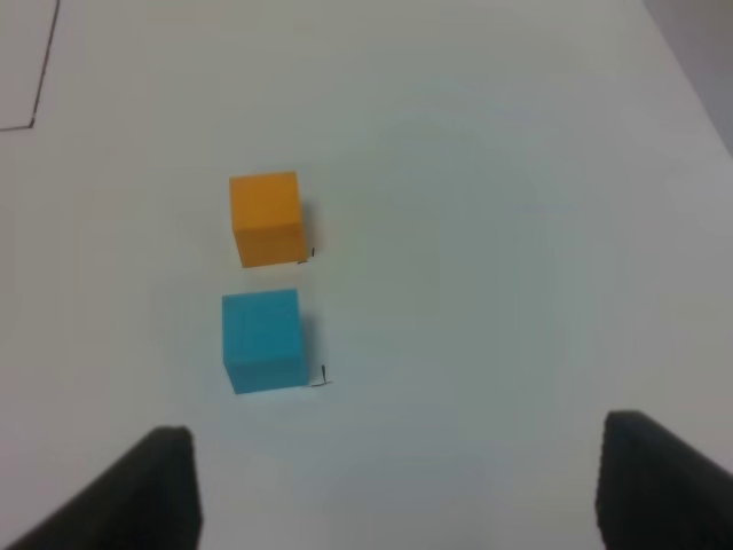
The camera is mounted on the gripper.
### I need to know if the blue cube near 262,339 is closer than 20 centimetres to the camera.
no

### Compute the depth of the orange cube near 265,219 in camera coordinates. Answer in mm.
about 403 millimetres

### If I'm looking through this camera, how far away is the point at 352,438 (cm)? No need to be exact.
about 37 centimetres

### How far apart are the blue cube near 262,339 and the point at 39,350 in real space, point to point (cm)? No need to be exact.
about 14 centimetres

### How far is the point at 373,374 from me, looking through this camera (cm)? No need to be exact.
about 39 centimetres

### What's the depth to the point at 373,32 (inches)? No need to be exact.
about 22 inches

